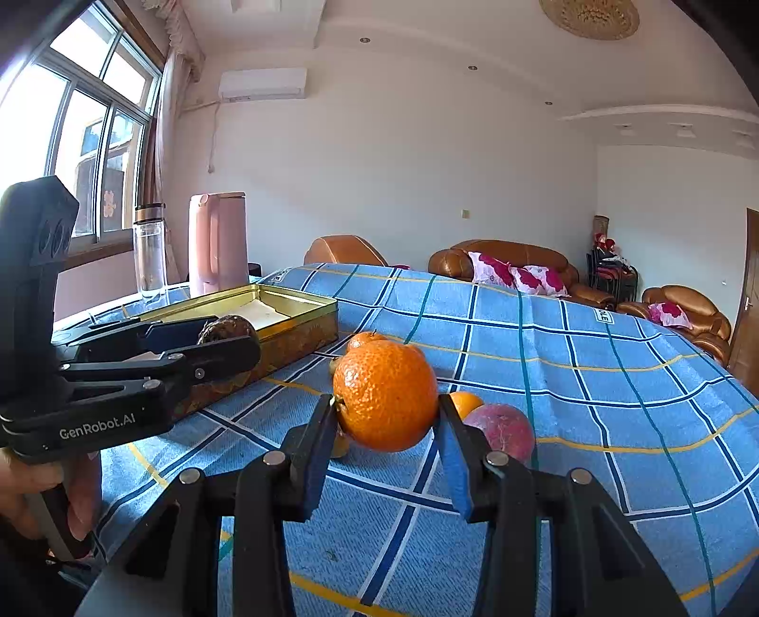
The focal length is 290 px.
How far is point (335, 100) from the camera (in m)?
2.055
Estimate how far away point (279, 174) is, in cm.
220.2
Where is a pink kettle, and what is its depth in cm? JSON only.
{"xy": [217, 253], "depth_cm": 47.5}
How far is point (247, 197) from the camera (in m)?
2.187
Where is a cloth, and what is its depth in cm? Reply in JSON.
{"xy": [623, 401], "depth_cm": 23.6}
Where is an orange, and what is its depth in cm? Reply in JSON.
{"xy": [383, 384], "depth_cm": 10.0}
